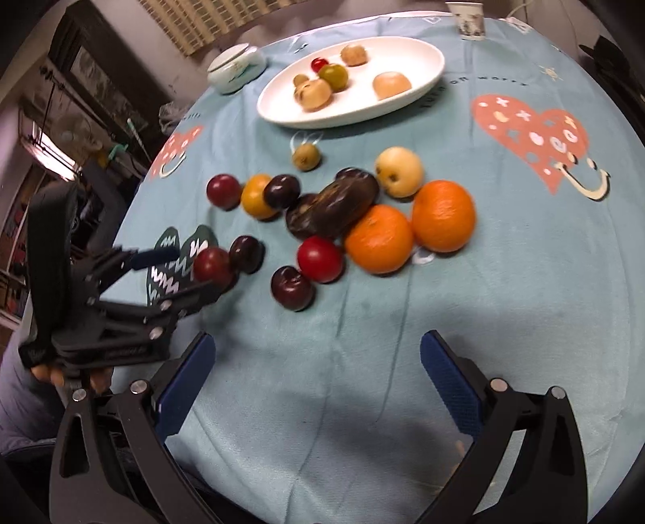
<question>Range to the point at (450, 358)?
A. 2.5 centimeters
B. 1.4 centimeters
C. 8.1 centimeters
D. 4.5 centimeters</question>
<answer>C</answer>
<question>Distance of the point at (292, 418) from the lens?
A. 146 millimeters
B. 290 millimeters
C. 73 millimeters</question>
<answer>A</answer>
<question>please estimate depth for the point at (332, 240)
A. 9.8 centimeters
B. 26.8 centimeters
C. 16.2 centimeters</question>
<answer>C</answer>
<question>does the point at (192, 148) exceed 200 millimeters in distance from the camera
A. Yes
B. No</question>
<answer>A</answer>
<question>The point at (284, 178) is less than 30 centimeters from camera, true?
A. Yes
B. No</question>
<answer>A</answer>
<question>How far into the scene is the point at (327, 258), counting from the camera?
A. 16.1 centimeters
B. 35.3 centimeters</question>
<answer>A</answer>
